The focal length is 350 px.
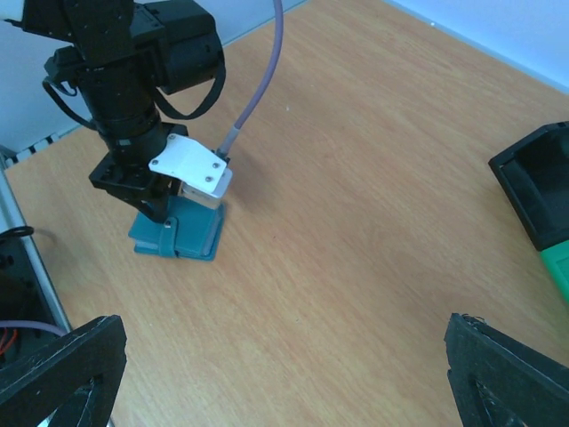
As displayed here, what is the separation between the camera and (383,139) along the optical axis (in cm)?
48.3

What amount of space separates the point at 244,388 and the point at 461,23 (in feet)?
2.128

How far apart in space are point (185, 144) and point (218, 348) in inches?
8.30

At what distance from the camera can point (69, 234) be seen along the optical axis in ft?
1.487

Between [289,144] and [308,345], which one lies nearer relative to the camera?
[308,345]

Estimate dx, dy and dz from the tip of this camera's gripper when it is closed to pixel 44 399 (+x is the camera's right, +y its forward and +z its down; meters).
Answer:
(-0.046, -0.030, 0.002)

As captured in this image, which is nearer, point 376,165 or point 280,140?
point 376,165

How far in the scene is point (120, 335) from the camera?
0.310 feet

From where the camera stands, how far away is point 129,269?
419 mm

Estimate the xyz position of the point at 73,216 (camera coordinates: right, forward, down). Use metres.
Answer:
(-0.281, 0.467, 0.008)

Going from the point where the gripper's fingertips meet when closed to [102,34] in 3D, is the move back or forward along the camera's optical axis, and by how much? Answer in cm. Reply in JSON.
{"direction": "forward", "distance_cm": 14.1}

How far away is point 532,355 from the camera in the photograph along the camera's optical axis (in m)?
0.068

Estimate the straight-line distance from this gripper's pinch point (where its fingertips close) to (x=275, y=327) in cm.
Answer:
28.8

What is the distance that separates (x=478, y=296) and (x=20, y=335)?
49.3 cm

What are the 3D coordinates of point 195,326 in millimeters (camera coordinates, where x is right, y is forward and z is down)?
(-94, 378, 125)

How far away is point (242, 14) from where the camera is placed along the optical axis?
681mm

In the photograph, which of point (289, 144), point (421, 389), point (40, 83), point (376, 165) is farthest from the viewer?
point (40, 83)

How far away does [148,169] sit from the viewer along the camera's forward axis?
32.8 centimetres

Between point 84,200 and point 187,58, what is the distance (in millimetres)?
292

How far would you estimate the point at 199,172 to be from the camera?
1.081 ft

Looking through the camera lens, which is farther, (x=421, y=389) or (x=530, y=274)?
(x=530, y=274)

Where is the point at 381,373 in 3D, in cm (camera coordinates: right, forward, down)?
(9.7, 33.7, 15.7)

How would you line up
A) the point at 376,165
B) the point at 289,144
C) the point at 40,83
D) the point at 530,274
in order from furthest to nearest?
the point at 40,83 > the point at 289,144 > the point at 376,165 > the point at 530,274

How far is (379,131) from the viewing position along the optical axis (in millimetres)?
491

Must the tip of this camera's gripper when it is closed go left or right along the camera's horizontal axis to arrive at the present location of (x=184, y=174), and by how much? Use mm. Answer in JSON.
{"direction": "left", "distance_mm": 91}

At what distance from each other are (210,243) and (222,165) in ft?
0.363

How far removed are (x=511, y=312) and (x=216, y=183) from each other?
0.324 meters
